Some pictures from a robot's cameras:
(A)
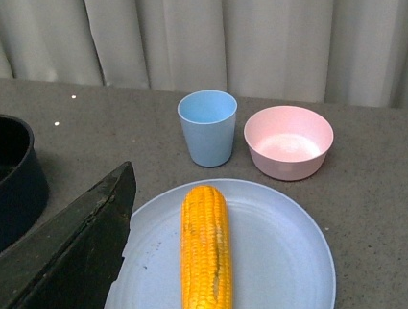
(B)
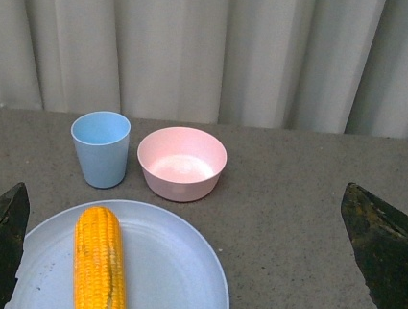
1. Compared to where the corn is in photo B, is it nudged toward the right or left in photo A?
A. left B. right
B.
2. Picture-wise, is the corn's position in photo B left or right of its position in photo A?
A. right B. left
B.
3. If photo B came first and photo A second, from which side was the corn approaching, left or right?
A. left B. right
A.
